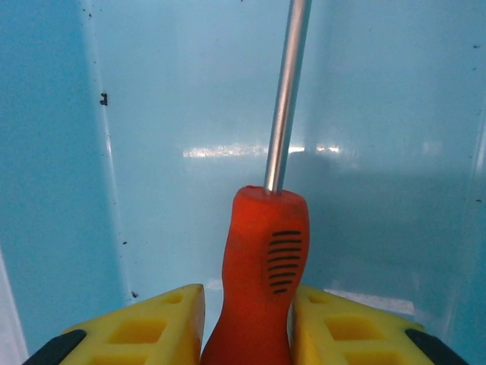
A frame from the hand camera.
Question: Which half of the picture would contain the part of the blue box at 153,115, right or left, after a flip that keeps the left and right edges where they are?
Answer: Left

Question: If the camera rolled a half turn around its lens axis, which side of the image would the blue box at 153,115 be on, right or left?
Answer: Right

